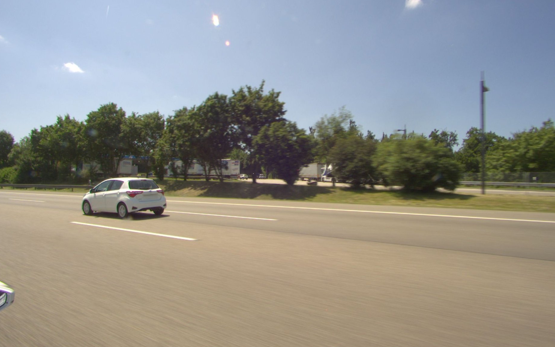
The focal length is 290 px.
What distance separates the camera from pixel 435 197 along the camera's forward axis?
66.1 ft

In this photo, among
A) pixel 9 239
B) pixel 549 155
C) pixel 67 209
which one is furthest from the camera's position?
pixel 549 155

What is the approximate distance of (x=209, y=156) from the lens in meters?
30.6

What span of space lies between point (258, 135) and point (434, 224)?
2027 cm

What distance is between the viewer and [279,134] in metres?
24.9

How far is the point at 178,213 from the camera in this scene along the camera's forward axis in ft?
37.3

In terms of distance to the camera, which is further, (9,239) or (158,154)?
(158,154)

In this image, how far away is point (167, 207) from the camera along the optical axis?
1038 cm

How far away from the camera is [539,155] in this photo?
34.4 m

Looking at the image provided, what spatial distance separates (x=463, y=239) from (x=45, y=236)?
1055 centimetres

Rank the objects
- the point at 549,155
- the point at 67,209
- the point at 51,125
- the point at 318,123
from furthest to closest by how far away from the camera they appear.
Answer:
the point at 51,125 > the point at 549,155 > the point at 318,123 > the point at 67,209

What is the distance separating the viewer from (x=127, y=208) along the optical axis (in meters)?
10.6

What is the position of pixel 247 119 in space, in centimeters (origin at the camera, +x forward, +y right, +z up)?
(2869, -293, 509)

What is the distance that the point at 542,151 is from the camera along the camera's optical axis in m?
34.4

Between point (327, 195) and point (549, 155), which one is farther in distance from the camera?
point (549, 155)

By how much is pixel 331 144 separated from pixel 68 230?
2318 centimetres

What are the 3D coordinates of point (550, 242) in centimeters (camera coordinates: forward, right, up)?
(665, 615, -150)

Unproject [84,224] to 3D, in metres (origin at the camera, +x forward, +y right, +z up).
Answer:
(9.55, -6.29, -1.58)

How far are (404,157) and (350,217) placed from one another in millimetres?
12372

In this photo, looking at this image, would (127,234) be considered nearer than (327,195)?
Yes

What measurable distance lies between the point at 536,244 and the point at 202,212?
1085cm

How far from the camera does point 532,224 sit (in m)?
9.13

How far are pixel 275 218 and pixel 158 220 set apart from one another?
4.06 meters
